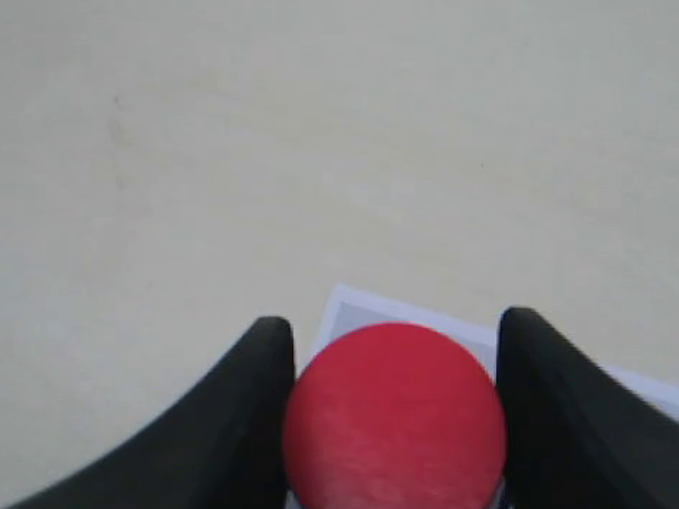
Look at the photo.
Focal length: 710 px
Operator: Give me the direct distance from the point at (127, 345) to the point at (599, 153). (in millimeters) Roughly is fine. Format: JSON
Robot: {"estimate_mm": 141}
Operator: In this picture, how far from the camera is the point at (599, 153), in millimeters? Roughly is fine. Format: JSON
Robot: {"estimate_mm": 197}
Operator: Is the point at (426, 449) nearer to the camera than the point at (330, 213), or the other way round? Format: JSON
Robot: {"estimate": "point at (426, 449)"}
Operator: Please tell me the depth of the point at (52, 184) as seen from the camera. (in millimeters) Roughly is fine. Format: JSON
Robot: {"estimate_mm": 226}
